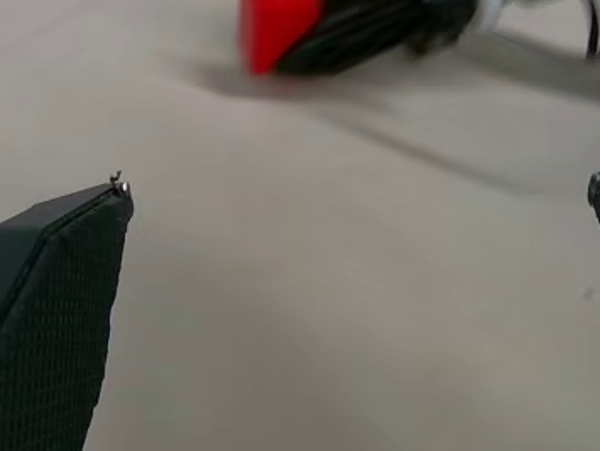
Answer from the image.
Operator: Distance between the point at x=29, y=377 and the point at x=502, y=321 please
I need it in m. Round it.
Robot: 0.19 m
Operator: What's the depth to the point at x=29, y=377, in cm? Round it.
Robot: 7 cm
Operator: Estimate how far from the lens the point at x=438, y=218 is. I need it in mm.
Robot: 270 mm
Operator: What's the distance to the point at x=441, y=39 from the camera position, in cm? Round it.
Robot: 37 cm
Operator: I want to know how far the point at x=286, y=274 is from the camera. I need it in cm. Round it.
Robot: 24 cm
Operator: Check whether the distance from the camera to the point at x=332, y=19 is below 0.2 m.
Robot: no
